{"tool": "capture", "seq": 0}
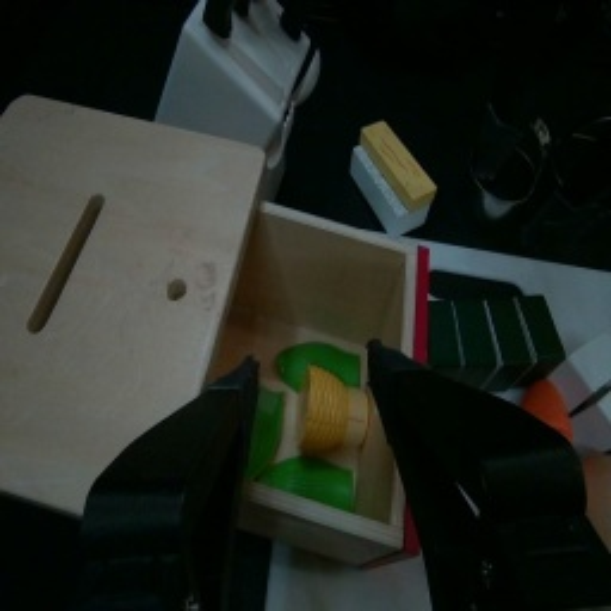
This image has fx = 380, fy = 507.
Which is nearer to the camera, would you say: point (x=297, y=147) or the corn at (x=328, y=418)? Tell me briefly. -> The corn at (x=328, y=418).
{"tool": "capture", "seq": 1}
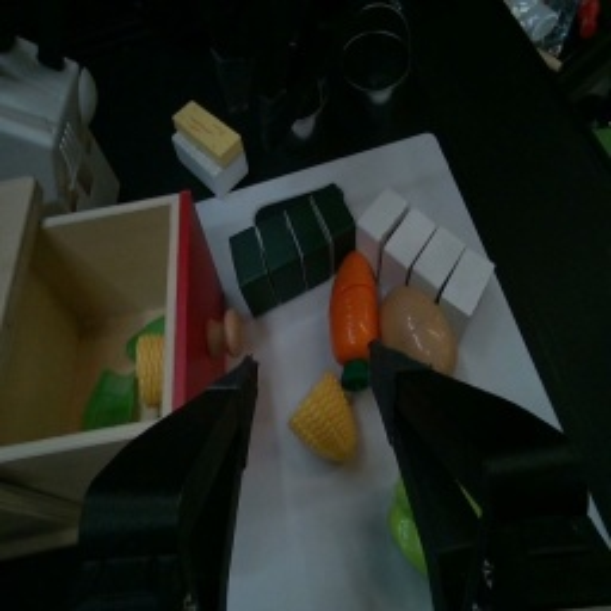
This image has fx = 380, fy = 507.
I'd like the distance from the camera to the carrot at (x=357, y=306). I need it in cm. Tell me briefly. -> Close to 24.0 cm.
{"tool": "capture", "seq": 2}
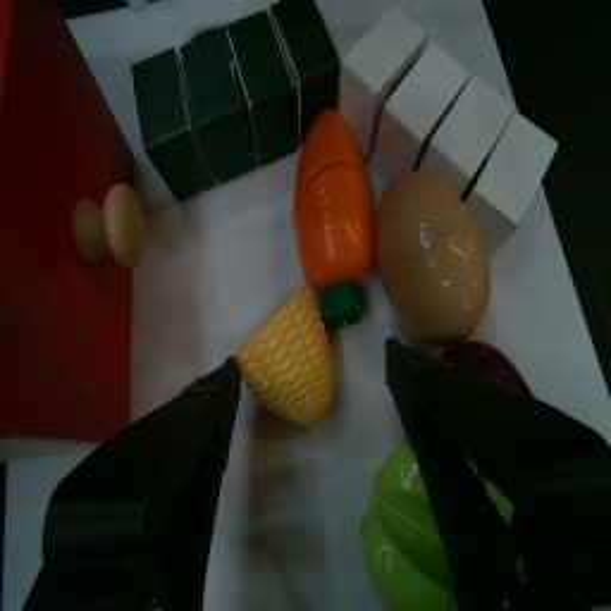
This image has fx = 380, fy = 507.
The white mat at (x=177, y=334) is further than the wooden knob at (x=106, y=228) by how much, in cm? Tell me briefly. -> Roughly 4.8 cm.
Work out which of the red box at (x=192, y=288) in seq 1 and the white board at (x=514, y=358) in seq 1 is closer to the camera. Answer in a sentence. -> The nearer one is the red box.
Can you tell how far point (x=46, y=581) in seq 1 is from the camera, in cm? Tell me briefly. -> Roughly 23.1 cm from the viewpoint.
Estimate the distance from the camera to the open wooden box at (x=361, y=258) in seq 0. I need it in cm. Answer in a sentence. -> It's about 20.0 cm away.
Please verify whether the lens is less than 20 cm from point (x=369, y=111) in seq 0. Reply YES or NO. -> NO
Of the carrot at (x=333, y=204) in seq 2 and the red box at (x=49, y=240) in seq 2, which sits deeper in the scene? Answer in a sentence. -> The carrot is the more distant one.
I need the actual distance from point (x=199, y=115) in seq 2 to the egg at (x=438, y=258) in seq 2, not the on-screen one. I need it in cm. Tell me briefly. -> Approximately 10.5 cm.
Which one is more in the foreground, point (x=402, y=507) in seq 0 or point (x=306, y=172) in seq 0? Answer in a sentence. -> Point (x=402, y=507) in seq 0 is closer.
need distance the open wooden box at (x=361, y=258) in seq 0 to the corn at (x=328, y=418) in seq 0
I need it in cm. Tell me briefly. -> About 6.8 cm apart.
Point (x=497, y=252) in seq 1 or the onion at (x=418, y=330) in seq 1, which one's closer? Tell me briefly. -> Going with the onion at (x=418, y=330) in seq 1.
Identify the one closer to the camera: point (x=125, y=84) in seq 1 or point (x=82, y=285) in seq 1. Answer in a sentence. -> Point (x=82, y=285) in seq 1 is closer to the camera.
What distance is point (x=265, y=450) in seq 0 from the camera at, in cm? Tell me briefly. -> Maybe 22.0 cm.
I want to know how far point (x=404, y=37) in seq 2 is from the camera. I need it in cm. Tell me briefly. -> 16.2 cm.
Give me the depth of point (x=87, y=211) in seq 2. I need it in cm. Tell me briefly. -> Roughly 12.9 cm from the viewpoint.
